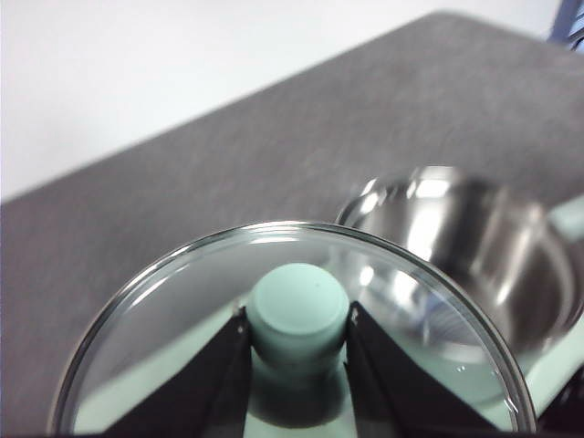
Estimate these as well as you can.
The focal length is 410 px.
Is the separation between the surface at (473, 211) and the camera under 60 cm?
yes
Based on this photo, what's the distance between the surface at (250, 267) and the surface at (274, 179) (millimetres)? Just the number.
357
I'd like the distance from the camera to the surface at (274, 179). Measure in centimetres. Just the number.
53.4
